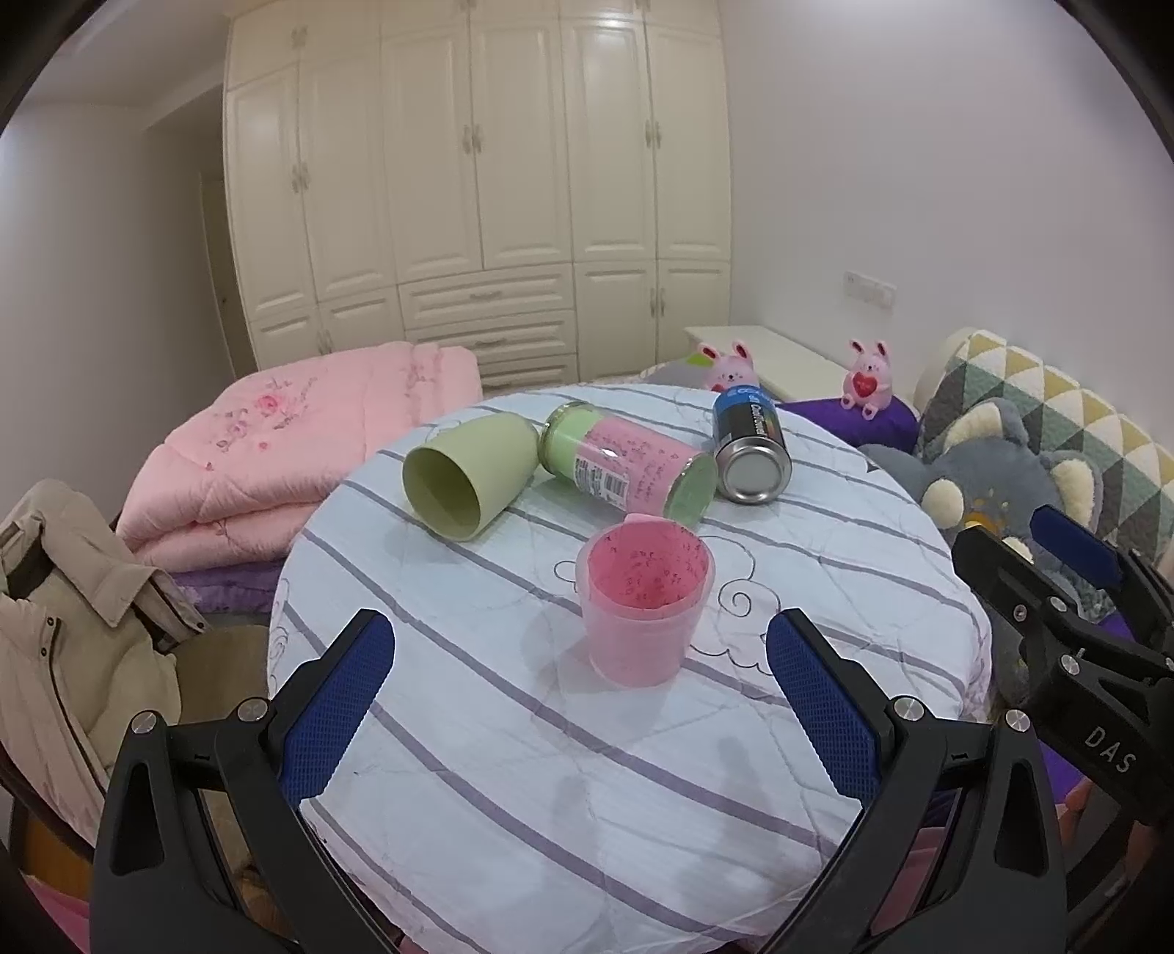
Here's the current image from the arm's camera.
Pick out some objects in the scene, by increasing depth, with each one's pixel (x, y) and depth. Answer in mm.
pink plastic cup: [645, 583]; 236 mm
black and blue can: [755, 464]; 329 mm
green cup: [457, 482]; 371 mm
pink floral quilt: [235, 483]; 721 mm
pink rabbit toy: [726, 371]; 733 mm
pink rabbit toy: [868, 383]; 781 mm

